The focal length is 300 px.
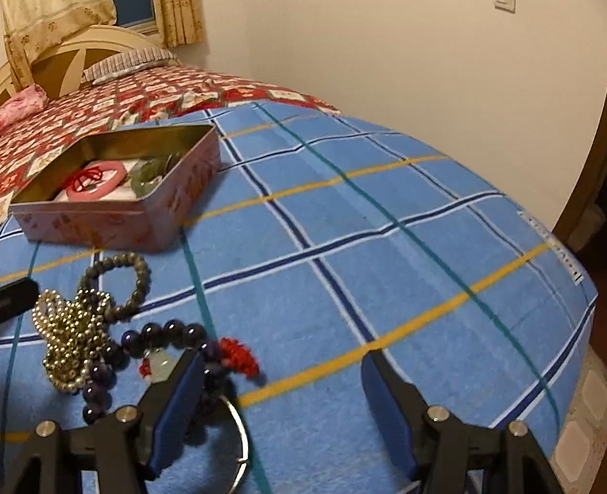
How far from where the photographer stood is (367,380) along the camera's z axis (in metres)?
0.105

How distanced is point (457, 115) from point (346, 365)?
123.6 cm

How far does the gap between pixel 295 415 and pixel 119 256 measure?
0.167m

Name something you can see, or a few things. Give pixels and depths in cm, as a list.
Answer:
- blue plaid cloth [384,249]: 20.3 cm

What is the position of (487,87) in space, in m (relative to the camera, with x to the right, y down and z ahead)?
(0.708, -0.621, 0.848)

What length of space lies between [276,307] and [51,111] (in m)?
1.641

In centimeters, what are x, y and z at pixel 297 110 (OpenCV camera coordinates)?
(-0.5, -20.2, 40.5)

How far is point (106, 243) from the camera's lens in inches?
7.87

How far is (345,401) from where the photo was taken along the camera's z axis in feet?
0.411

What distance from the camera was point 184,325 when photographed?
0.148 metres

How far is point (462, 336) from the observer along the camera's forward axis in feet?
0.478

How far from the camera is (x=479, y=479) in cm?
8.3

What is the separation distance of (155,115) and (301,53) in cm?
158.3

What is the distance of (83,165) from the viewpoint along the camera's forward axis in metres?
0.297

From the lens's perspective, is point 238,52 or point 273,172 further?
point 238,52

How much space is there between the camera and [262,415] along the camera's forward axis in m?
0.120

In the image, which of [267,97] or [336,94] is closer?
[267,97]

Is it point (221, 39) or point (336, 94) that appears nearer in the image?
point (336, 94)
